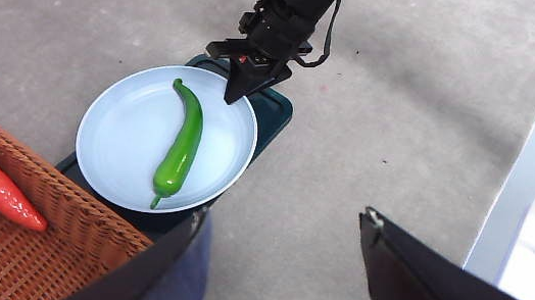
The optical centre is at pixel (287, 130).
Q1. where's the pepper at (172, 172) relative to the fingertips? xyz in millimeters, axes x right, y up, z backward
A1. (-124, -19, -367)

